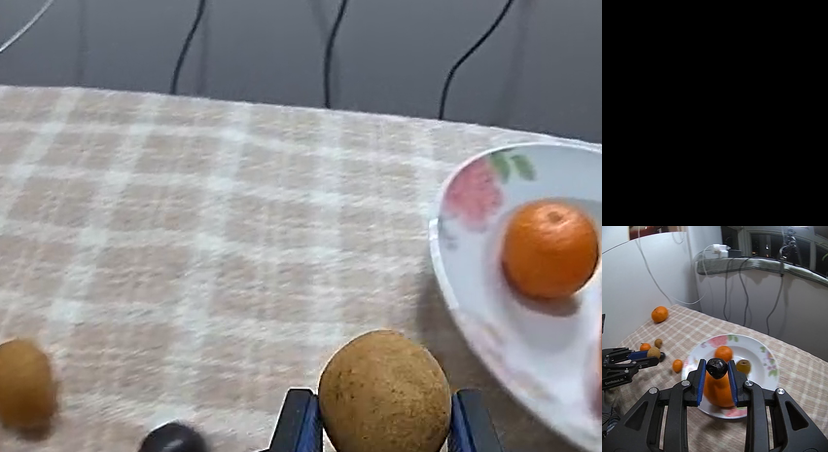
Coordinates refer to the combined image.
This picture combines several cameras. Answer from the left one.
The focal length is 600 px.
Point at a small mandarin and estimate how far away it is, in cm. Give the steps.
Position in the image: (551, 248)
Edge pixels: (534, 302), (566, 203)
Span in the image = sqrt((566 - 534)**2 + (302 - 203)**2) = 104 px
Physical span ~ 4.1 cm
Distance = focal length * physical span / span in the image = 600 * 4.1 / 104 = 23.7 cm
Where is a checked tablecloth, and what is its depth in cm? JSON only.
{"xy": [164, 229], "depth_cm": 22.8}
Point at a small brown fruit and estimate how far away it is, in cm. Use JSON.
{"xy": [18, 383], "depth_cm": 14.8}
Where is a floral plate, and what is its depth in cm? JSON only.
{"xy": [476, 326], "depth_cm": 18.2}
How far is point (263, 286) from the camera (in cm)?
21.9
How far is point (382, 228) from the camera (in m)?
0.257
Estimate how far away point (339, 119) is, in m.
0.317
